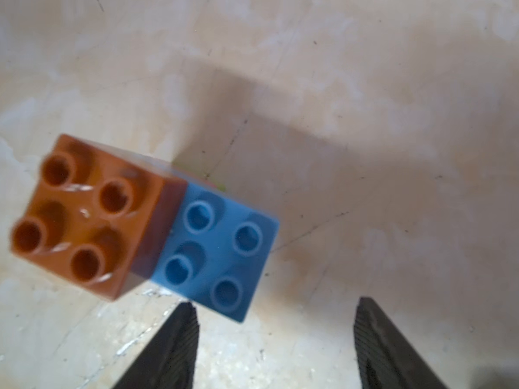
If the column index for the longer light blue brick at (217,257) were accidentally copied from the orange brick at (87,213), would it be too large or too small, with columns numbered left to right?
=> too small
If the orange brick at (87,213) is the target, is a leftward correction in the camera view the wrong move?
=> no
